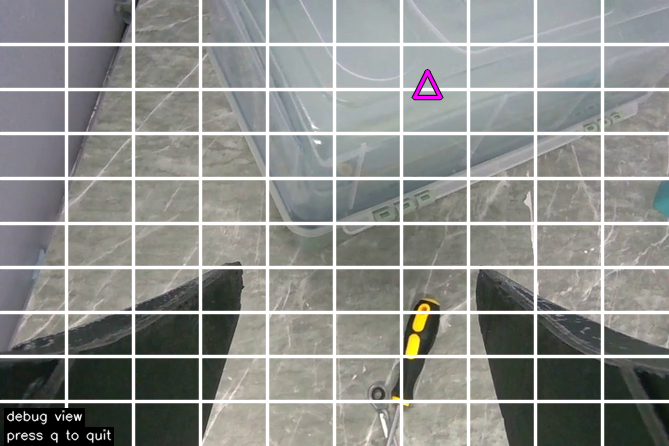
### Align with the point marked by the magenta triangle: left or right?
right

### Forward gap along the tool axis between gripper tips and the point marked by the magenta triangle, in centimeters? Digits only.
14.9

